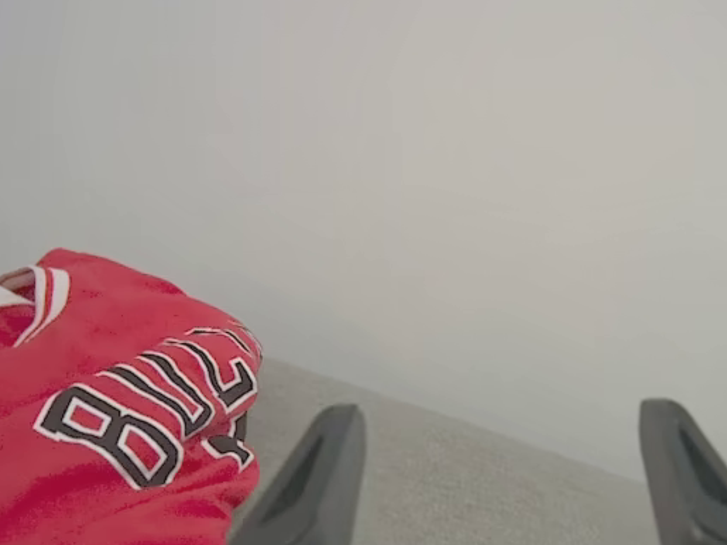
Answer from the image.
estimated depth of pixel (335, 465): 3.6 inches
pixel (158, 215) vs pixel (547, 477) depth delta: 9.7 inches
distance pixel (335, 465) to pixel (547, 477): 15.3 inches
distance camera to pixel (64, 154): 27.0 inches
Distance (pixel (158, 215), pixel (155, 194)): 0.8 inches
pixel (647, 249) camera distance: 24.8 inches
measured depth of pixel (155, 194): 26.9 inches
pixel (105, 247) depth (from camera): 27.8 inches
